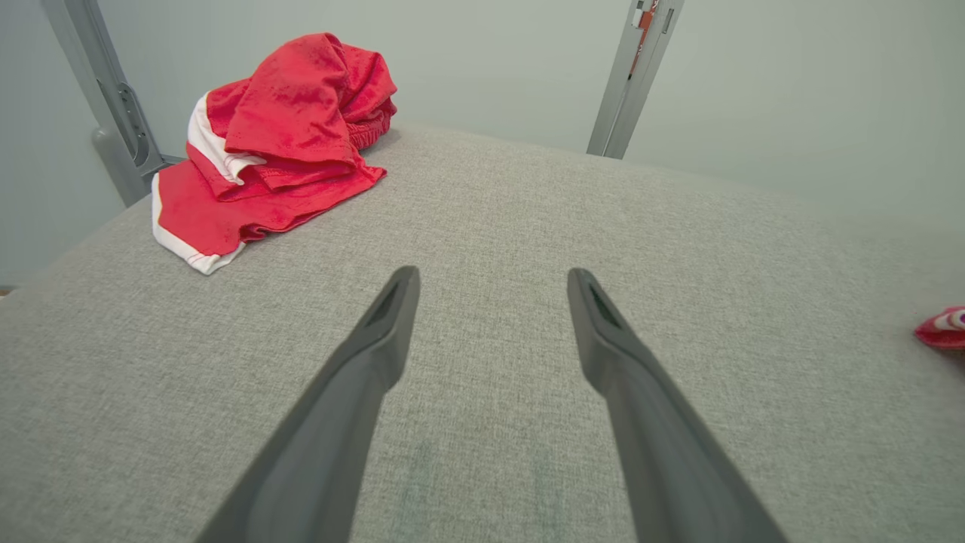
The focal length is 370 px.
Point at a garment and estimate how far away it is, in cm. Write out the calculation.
Position in the image: (283, 125)
Edges: (152, 210), (391, 81)
Apparent span = sqrt((391 - 152)^2 + (210 - 81)^2) = 272 px
Actual span: about 21.3 cm
Distance = focal length * actual span / apparent span = 370 * 21.3 / 272 = 29.0 cm
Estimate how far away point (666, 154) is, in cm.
70.1
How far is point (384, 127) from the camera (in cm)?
37.3
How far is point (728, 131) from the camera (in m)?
0.656
